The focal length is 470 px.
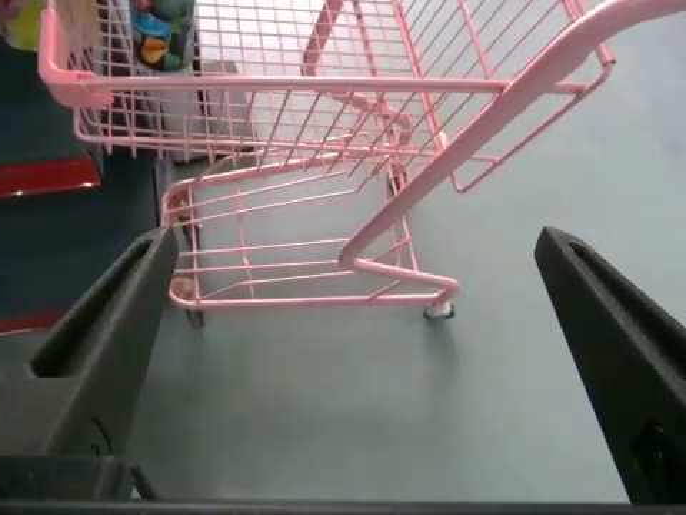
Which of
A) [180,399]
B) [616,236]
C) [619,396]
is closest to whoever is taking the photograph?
[619,396]

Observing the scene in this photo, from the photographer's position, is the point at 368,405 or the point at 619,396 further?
the point at 368,405

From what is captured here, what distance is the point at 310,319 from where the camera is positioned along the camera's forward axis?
3.399 ft

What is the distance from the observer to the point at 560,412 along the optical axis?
1.062 meters

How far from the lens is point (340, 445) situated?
964 millimetres

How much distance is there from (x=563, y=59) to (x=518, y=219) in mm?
913

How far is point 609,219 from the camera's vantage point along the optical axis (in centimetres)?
129.5

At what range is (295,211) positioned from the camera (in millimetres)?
1120

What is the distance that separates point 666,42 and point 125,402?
2046 millimetres

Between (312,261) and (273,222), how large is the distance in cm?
13.1

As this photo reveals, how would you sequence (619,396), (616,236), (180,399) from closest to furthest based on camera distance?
(619,396)
(180,399)
(616,236)

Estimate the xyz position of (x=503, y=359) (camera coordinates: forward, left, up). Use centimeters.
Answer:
(107.8, -35.8, -23.0)

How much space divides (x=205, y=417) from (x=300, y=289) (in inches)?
13.01

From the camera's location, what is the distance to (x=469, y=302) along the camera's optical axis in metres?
1.113

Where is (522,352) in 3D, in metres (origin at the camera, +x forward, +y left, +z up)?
(1.094, -0.404, -0.217)

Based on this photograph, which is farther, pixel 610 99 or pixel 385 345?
pixel 610 99

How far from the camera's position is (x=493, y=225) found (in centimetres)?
120.5

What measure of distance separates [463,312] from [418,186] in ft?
2.116

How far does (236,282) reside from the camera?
3.345 feet

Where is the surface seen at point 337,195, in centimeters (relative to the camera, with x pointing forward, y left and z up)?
(114.1, 1.5, 14.9)

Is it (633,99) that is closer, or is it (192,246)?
(192,246)

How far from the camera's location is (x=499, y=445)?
40.02 inches

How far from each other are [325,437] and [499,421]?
37.9 centimetres
